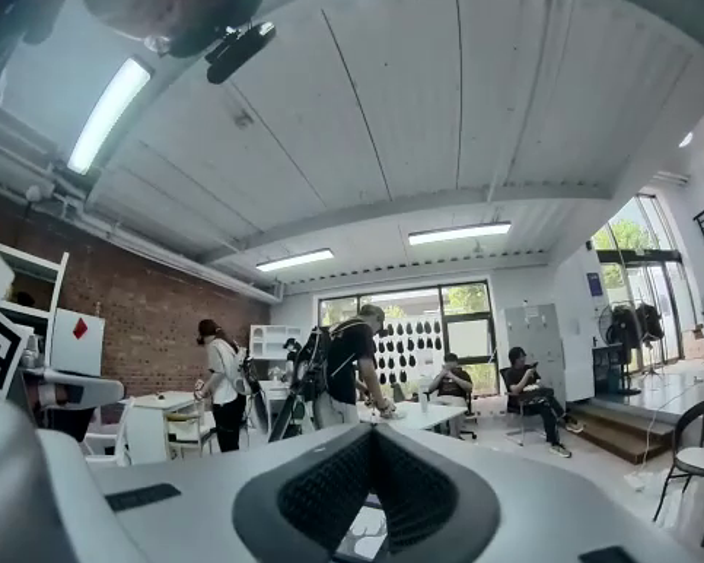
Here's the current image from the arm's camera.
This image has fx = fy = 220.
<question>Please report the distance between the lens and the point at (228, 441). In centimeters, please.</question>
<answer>156.5 cm</answer>
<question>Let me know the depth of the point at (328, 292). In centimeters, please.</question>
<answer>479.2 cm</answer>
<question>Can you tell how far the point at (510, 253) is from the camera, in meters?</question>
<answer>3.400 m</answer>
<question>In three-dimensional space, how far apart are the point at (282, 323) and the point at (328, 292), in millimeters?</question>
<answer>1282 mm</answer>
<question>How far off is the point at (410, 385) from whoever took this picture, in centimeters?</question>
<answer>369.0 cm</answer>
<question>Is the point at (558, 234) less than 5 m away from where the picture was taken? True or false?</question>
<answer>true</answer>
